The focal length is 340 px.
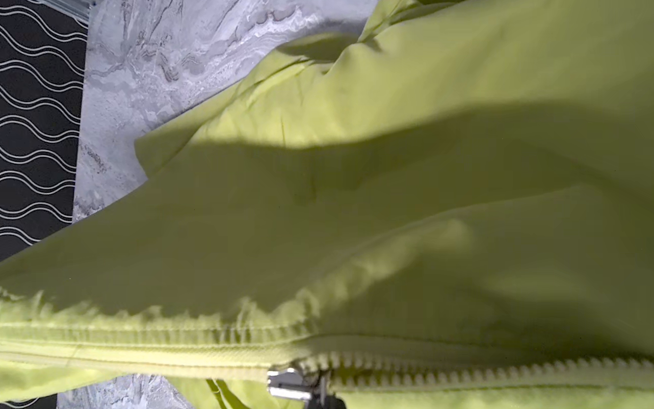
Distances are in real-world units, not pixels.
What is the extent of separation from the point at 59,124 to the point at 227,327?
657 millimetres

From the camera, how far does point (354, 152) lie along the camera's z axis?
21.4 cm

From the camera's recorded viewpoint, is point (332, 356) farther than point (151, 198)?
No

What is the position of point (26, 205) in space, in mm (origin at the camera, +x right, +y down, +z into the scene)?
(-485, 3, 549)

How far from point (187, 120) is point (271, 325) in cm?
32.2

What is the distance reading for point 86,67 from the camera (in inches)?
21.94

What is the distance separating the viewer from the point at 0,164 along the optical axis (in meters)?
0.53

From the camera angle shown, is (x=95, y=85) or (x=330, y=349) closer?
(x=330, y=349)

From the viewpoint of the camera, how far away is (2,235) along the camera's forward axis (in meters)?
0.52

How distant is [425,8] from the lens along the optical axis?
206mm

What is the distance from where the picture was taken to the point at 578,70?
157mm

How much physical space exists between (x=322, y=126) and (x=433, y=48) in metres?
0.07

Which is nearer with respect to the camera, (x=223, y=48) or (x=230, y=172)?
(x=230, y=172)

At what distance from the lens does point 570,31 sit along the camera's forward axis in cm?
15.8

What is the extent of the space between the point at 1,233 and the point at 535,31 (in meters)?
0.71

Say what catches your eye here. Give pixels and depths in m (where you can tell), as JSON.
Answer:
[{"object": "slider", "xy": [289, 384], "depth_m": 0.096}, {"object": "open teeth", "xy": [541, 372]}]

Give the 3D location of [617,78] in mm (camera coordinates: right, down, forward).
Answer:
(125, -50, 151)

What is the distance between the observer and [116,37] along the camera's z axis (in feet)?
1.67
